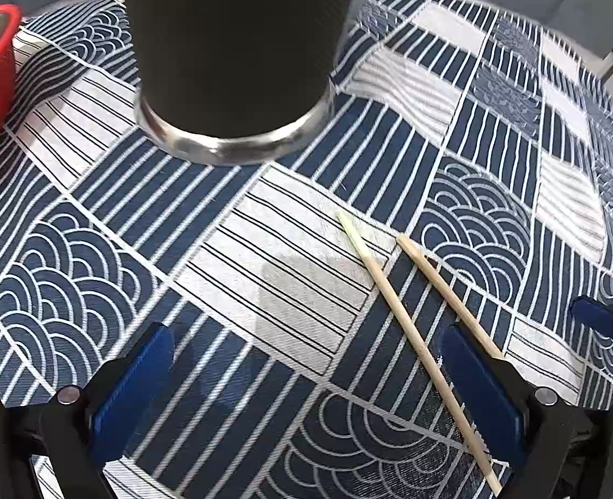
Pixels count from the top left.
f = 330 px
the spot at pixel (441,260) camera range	154 millimeters
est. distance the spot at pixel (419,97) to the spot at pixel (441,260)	118 millimeters
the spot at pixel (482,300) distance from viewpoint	150 millimeters
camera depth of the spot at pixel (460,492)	112 millimeters
